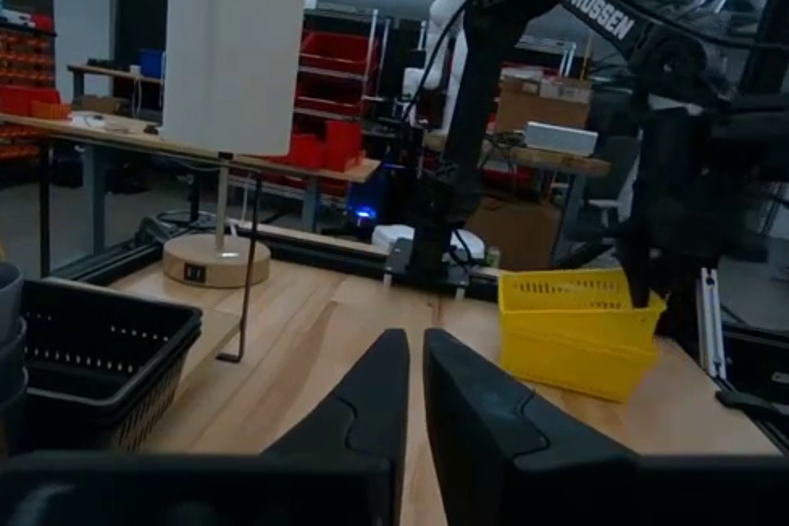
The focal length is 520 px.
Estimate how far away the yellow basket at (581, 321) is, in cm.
50.7
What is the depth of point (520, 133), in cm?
245.6
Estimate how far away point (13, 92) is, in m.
2.70
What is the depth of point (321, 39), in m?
3.85
